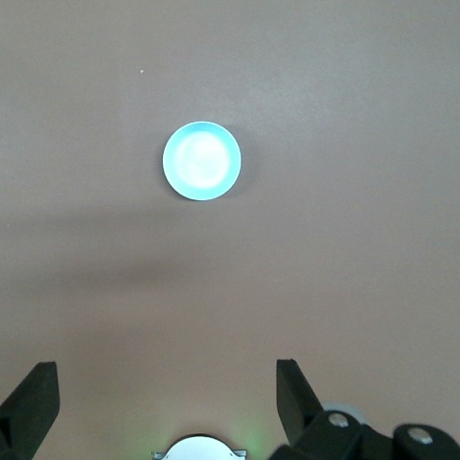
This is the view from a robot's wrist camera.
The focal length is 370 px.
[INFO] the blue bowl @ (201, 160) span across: 5 inches.
